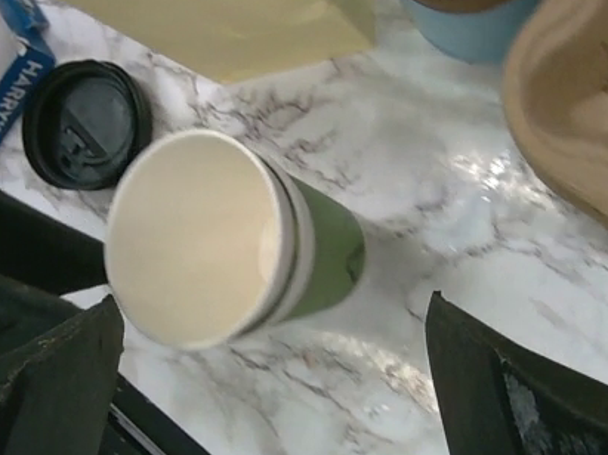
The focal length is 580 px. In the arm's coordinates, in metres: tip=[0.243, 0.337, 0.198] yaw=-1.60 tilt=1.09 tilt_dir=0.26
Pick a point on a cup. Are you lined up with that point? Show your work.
Cup: pixel (227, 248)
Spot straight below the gripper: (449, 318)
Error right in the picture: about -0.086 m
Error up in the picture: about 0.036 m
Picture right, in the arm's axes = (cos(yaw), sin(yaw)) = (cos(-1.60), sin(-1.60)) = (-0.029, -1.000)
Picture up, in the arm's axes = (-sin(yaw), cos(yaw)) = (1.000, -0.029)
Move = error right * picture right + error up * picture up = -0.086 * (-0.029, -1.000) + 0.036 * (1.000, -0.029) = (0.038, 0.085) m
Target = tip + move = (0.243, 0.337) + (0.038, 0.085) = (0.281, 0.422) m
Distance to move = sqrt(0.038^2 + 0.085^2) = 0.093 m
Lined up (within 0.02 m)? 0.093 >= 0.02, so no
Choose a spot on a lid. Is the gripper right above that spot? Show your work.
Lid: pixel (89, 118)
Spot straight below the gripper: (449, 318)
Error right in the picture: about -0.243 m
Error up in the picture: about 0.146 m
Picture right, in the arm's axes = (cos(yaw), sin(yaw)) = (cos(-1.60), sin(-1.60)) = (-0.029, -1.000)
Picture up, in the arm's axes = (-sin(yaw), cos(yaw)) = (1.000, -0.029)
Move = error right * picture right + error up * picture up = -0.243 * (-0.029, -1.000) + 0.146 * (1.000, -0.029) = (0.153, 0.239) m
Target = tip + move = (0.243, 0.337) + (0.153, 0.239) = (0.396, 0.576) m
Distance to move = sqrt(0.153^2 + 0.239^2) = 0.284 m
Lined up (within 0.02 m)? 0.284 >= 0.02, so no
